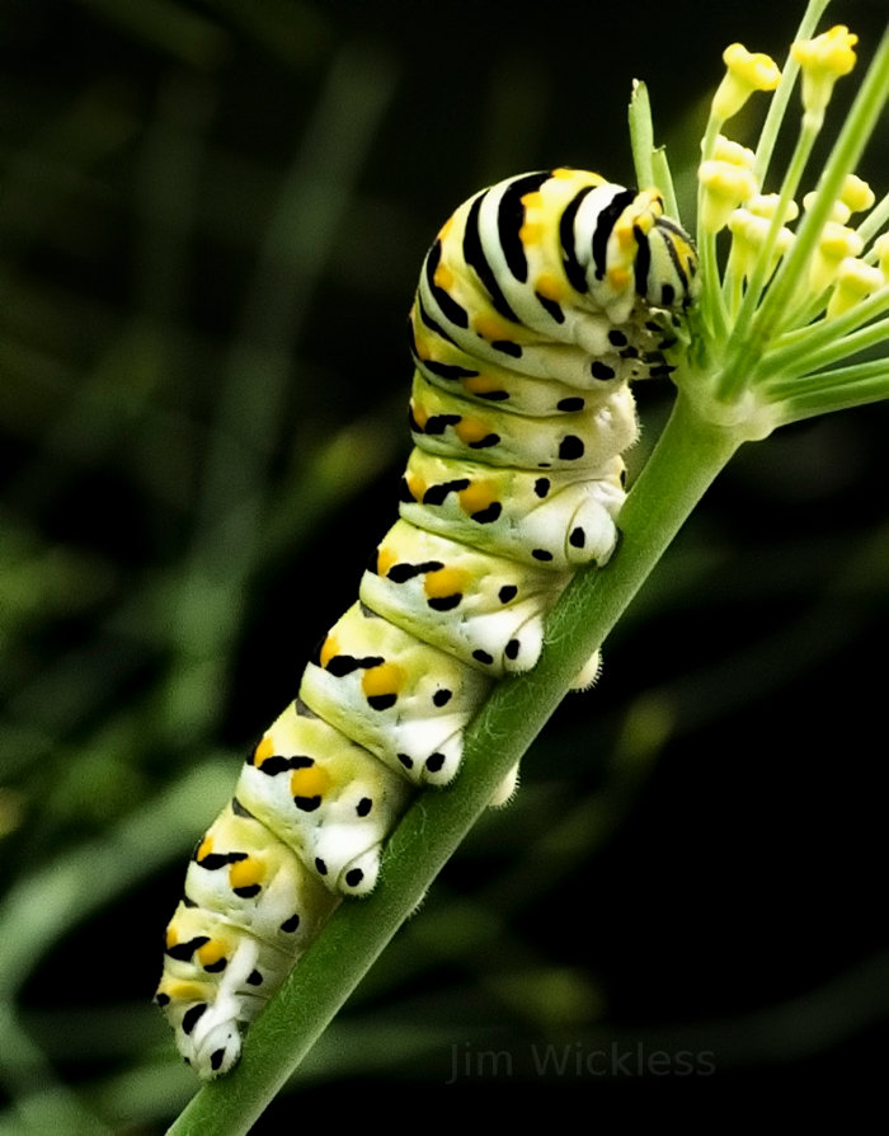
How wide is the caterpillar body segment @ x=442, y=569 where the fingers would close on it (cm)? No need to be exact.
about 1 cm
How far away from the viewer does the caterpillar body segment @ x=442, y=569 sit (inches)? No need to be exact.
about 3 in
